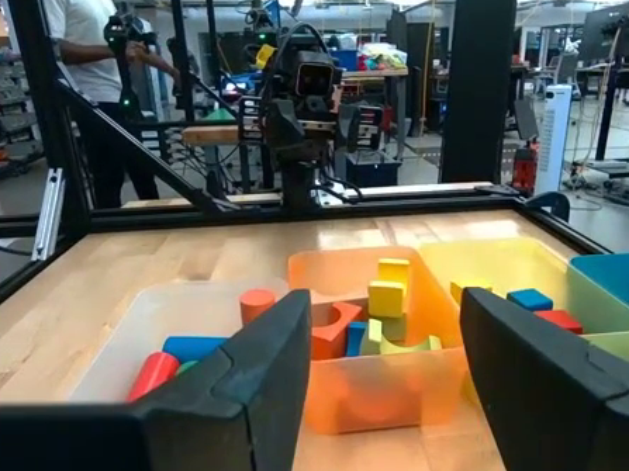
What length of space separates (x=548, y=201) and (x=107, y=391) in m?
0.697

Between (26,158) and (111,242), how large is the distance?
392.0cm

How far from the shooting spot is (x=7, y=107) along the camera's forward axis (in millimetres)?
3807

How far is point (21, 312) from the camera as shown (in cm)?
51.3

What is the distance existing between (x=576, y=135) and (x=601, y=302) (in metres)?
3.840

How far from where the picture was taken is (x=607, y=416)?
0.054 metres

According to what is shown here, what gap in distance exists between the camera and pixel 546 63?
3.731 metres

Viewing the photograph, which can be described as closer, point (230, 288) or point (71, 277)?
point (230, 288)

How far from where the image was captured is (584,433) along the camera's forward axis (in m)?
0.059

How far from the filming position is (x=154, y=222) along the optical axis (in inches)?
29.33

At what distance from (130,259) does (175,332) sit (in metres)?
0.250

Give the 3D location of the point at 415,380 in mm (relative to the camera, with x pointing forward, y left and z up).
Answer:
(308, -70, -99)

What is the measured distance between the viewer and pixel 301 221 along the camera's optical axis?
75.6cm

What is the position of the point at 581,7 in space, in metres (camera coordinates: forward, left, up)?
(3.459, -2.102, 1.794)

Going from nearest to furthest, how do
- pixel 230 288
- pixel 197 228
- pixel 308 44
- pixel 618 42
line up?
pixel 230 288 < pixel 308 44 < pixel 197 228 < pixel 618 42

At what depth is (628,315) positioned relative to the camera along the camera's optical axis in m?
0.315

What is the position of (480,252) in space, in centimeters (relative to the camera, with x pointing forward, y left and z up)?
(47.8, -17.8, -1.8)

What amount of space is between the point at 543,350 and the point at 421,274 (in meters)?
0.358

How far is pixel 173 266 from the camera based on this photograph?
0.610 meters

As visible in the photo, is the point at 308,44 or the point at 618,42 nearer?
the point at 308,44

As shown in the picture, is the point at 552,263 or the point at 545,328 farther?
the point at 552,263

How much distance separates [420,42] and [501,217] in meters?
3.488

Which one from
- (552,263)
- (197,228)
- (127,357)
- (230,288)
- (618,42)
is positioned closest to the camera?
(127,357)
